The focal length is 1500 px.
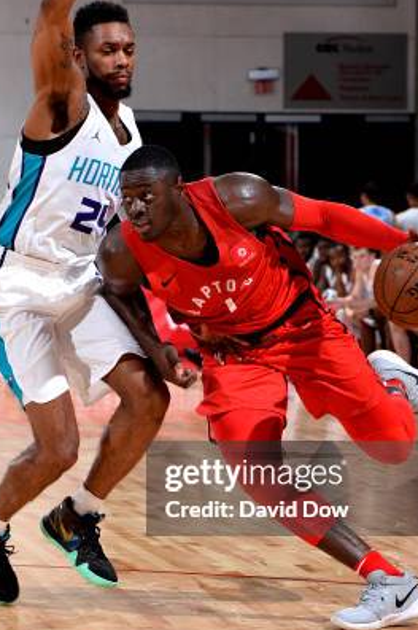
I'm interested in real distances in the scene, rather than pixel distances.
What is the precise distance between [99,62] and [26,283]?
77 centimetres

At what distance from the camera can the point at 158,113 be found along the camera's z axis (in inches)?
775

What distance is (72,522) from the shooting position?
5210 millimetres

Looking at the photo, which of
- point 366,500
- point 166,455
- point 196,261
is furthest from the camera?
point 166,455

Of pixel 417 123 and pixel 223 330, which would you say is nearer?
pixel 223 330

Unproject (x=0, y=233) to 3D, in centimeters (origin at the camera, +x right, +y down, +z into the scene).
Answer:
(-70, -27, 504)

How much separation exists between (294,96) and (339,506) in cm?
1340

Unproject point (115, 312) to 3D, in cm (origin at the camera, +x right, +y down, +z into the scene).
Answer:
(-31, -1, 499)

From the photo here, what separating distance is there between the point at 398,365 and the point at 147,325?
40.1 inches

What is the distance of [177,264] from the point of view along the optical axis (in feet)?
15.5

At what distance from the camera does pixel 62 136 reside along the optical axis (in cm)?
481

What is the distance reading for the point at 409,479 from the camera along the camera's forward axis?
306 inches

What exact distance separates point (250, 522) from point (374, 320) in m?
6.02

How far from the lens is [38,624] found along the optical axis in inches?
188

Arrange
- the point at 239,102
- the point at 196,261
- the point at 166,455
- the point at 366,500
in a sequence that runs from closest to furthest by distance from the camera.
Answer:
the point at 196,261 → the point at 366,500 → the point at 166,455 → the point at 239,102

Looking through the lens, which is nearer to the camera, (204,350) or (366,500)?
(204,350)

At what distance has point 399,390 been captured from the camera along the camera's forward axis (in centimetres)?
524

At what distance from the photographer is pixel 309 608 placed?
195 inches

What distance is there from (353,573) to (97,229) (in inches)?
62.6

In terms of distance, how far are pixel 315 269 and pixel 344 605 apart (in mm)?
9546

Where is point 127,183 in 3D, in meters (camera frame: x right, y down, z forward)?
(-0.24, -0.39, 4.51)

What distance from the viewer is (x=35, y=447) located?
196 inches
